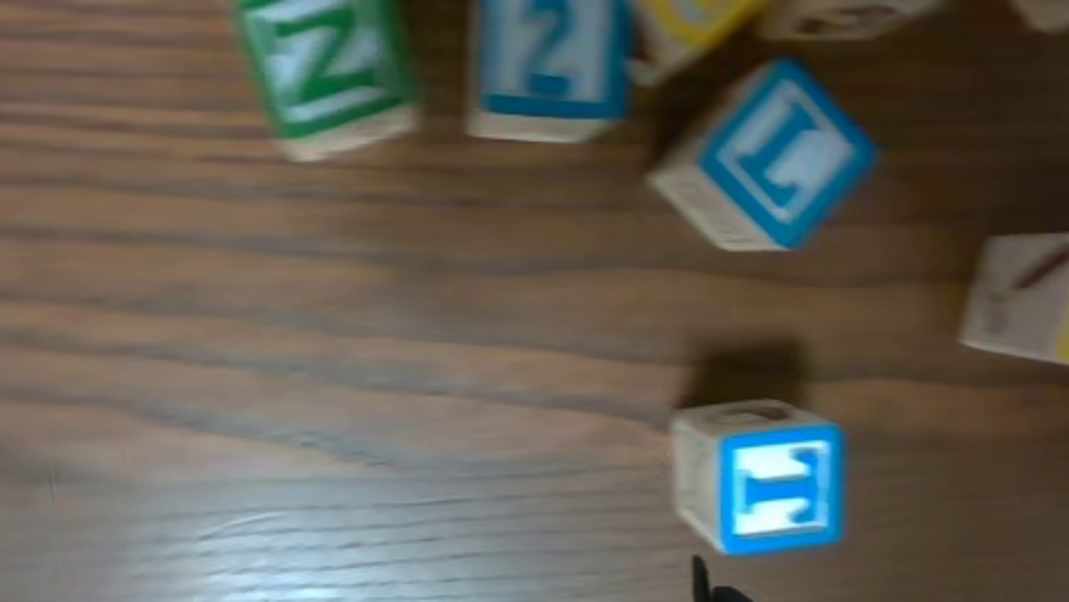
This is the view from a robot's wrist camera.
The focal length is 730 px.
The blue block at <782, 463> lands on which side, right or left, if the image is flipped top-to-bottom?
right

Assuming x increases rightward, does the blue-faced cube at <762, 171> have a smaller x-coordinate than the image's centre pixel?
no

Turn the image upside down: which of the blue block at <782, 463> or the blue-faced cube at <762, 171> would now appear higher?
the blue block

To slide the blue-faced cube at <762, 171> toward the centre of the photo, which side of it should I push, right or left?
right

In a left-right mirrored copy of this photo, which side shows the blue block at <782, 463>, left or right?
left

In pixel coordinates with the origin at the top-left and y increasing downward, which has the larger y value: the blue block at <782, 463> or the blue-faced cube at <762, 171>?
the blue block

